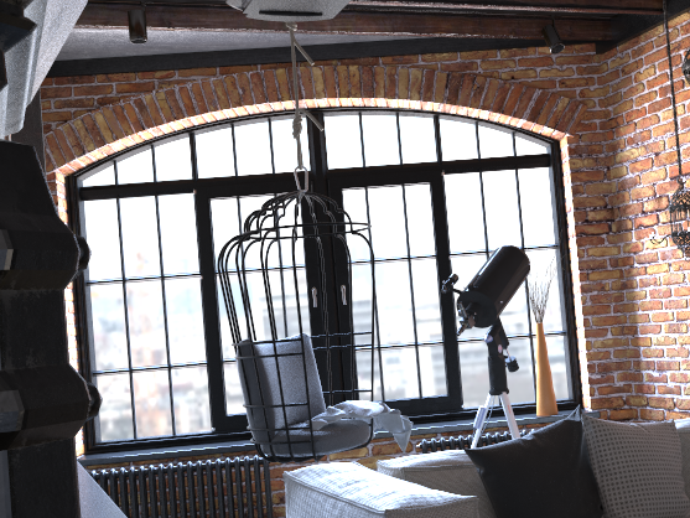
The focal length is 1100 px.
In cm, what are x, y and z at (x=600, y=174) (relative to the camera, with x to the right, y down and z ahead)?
(148, -49, 627)

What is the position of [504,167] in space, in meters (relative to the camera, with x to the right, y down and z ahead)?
(0.96, -0.55, 6.56)

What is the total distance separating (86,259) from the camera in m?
0.25

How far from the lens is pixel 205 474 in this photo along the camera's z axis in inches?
243

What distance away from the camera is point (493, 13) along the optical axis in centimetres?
581

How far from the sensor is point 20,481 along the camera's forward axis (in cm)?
23

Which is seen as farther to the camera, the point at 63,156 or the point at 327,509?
the point at 63,156

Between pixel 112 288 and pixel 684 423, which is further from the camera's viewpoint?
pixel 112 288

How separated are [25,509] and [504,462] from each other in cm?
333

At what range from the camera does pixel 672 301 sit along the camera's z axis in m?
5.76

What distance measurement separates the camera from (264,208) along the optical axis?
15.6ft

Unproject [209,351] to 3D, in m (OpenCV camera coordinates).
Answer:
(-0.78, 0.54, 6.48)

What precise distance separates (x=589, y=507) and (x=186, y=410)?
40.9 meters

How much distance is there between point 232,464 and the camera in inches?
234

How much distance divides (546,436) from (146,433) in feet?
134

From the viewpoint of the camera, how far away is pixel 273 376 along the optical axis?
477cm

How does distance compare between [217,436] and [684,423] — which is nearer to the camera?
[684,423]

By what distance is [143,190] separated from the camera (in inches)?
258

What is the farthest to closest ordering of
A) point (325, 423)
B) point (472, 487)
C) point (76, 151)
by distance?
point (76, 151), point (325, 423), point (472, 487)

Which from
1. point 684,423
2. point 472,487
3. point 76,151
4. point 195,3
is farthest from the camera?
point 76,151

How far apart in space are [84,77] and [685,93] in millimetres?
3293

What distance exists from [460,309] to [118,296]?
39267mm

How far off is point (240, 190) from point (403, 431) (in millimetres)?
2112
